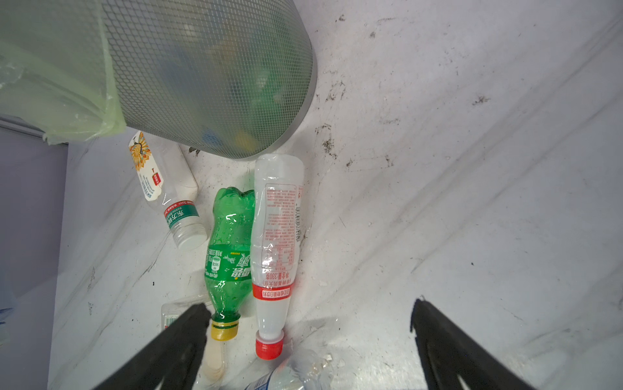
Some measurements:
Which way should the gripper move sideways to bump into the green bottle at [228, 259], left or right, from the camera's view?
Left.
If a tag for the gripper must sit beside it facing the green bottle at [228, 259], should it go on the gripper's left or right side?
Left.
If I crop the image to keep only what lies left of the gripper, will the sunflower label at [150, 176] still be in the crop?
Yes.
